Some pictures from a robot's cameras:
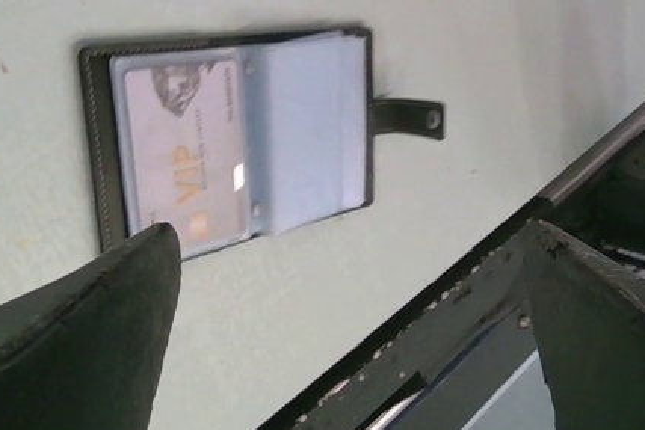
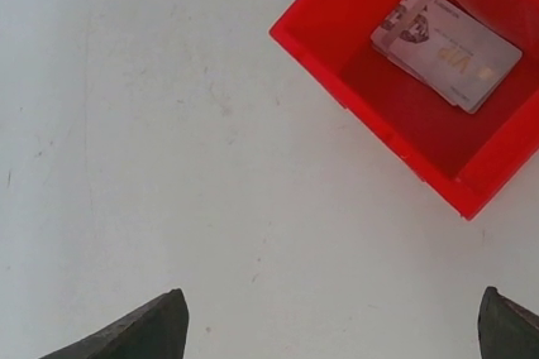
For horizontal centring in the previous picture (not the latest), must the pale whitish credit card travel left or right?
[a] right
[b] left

[a] right

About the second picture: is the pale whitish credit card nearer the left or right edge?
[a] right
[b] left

[a] right

